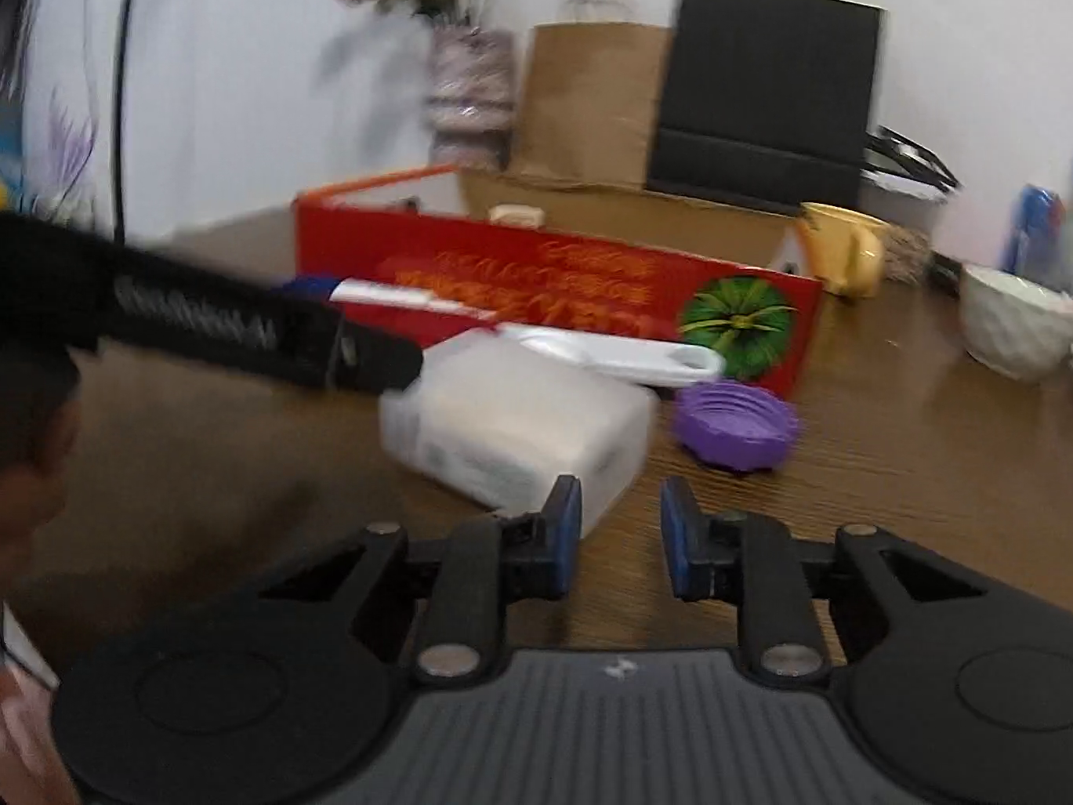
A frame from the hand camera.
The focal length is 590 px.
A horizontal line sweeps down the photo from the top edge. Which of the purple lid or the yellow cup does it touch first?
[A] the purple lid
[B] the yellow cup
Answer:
B
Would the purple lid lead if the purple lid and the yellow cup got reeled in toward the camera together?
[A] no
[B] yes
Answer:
B
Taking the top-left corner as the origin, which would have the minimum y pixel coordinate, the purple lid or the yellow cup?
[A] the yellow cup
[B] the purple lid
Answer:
A
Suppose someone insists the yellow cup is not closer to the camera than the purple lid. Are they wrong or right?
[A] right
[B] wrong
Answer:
A
